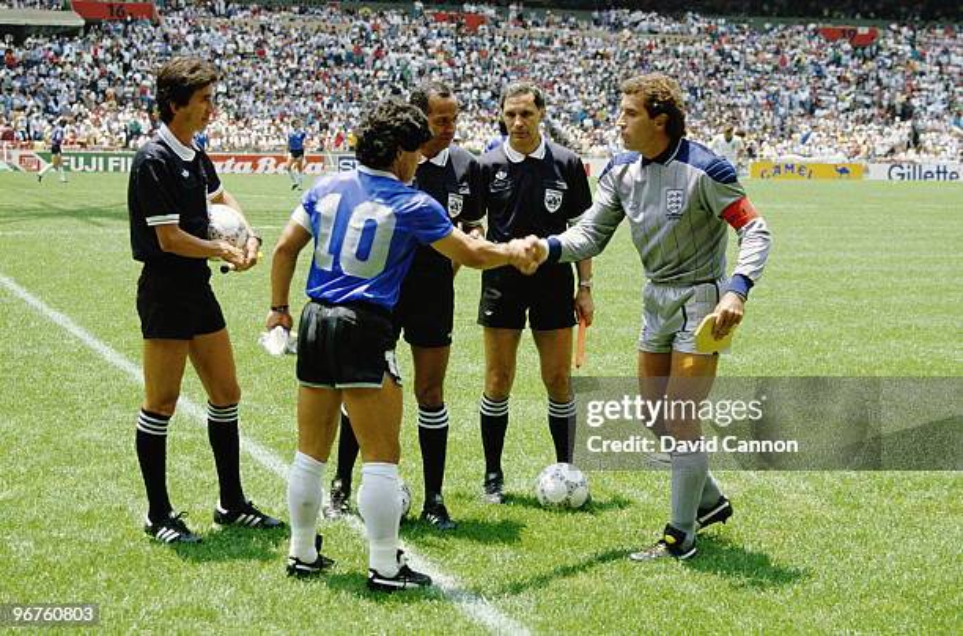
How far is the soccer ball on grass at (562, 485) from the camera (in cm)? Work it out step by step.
Endpoints: (535, 485), (588, 485)
True size ≈ 29.8 cm
Apparent size = 588 - 535 = 53 px
Focal length ≈ 2280 px
Depth = focal length × true size / apparent size = 2280 × 29.8 / 53 = 1282.0 cm
